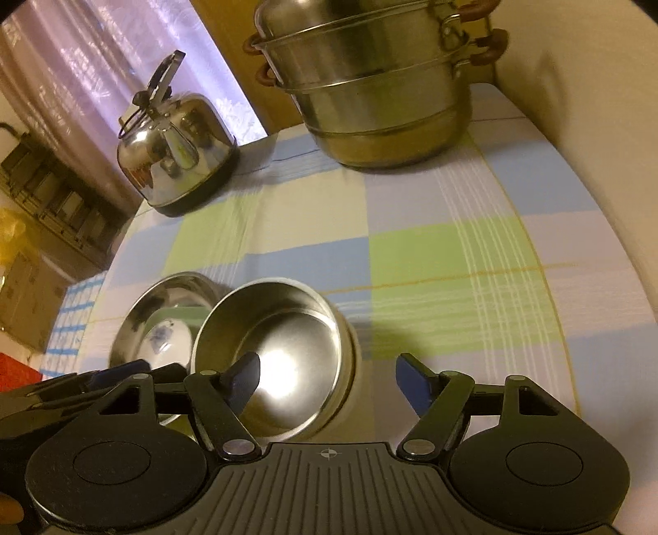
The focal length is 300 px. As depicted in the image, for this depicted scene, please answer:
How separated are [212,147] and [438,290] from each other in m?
0.45

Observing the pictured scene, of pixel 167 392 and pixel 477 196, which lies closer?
pixel 167 392

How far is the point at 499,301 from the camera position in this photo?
0.805 feet

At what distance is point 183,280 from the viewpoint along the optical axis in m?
0.37

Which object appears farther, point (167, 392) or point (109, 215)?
point (109, 215)

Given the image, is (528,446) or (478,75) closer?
(528,446)

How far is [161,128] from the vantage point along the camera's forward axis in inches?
13.89

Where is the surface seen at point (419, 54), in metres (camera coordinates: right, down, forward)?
(0.097, -0.242, 0.247)

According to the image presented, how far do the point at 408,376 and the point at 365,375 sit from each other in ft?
0.47

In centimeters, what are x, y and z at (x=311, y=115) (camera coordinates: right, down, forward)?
(-2.0, -21.9, 35.9)

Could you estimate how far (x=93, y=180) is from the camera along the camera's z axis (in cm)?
163.7

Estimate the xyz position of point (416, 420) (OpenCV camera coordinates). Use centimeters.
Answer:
(7.0, 10.8, 21.9)

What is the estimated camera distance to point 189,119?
16.97 inches

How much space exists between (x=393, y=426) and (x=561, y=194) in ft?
1.04

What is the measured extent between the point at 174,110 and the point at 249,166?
0.18 m

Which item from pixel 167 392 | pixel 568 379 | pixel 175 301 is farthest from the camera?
pixel 175 301

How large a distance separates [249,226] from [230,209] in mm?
76

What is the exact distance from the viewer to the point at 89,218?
5.754 ft

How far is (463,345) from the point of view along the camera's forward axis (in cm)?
23.8

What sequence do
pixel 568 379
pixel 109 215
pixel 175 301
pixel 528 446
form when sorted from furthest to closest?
pixel 109 215, pixel 175 301, pixel 568 379, pixel 528 446

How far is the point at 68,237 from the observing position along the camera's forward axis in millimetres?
1526

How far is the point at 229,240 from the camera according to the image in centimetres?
43.5

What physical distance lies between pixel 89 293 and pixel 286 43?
137.5 cm
